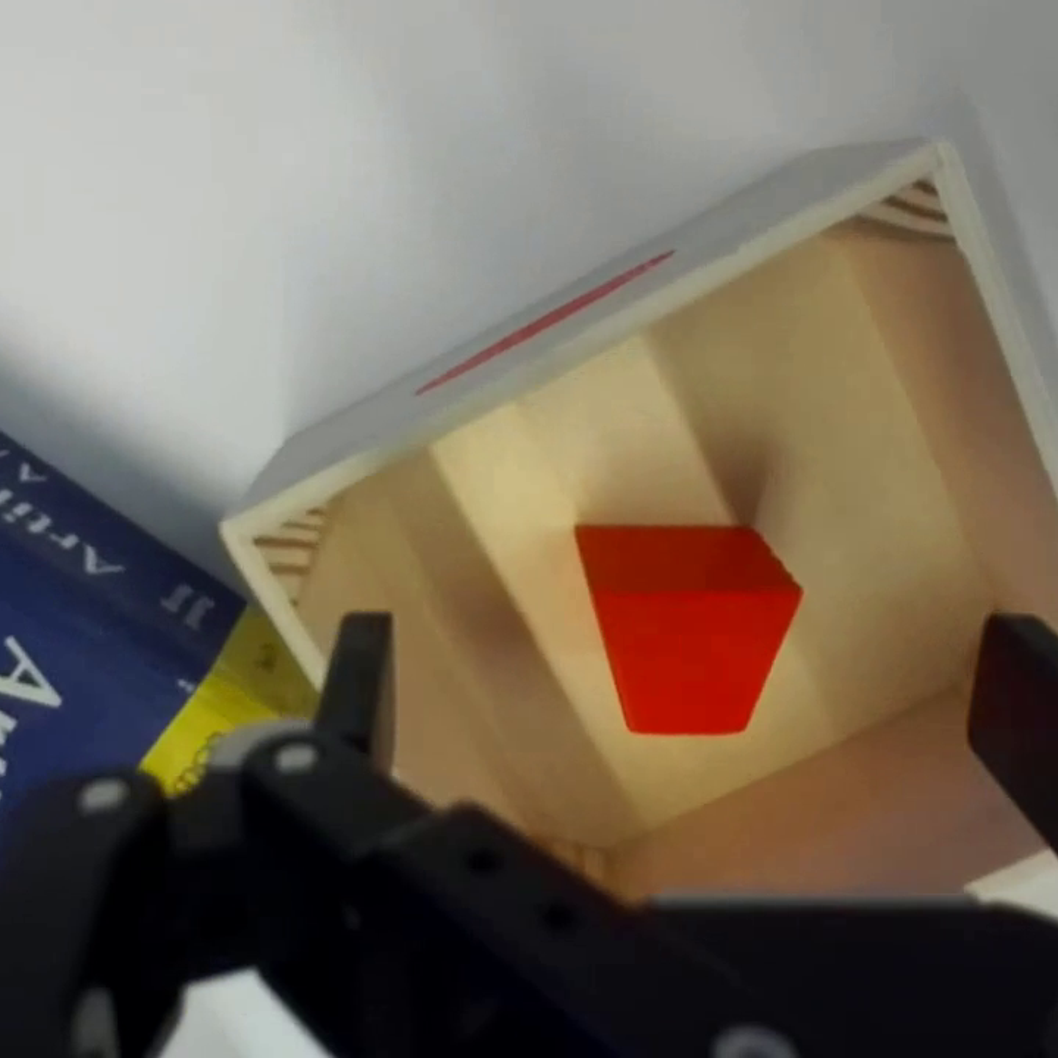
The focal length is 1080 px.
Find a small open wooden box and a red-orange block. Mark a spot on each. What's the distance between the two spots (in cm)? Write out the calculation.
Small open wooden box: pixel (823, 368), depth ~ 23.5 cm
Red-orange block: pixel (689, 647), depth ~ 22.0 cm
Offset across the image ~ 6.7 cm
Depth offset = 23.5 - 22.0 = 1.5 cm
Distance = sqrt(offset across the image**2 + depth offset**2) = sqrt(6.7**2 + 1.5**2) = 6.9 cm
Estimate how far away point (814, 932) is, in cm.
9.2
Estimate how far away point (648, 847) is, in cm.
26.6
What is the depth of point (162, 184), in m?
0.22
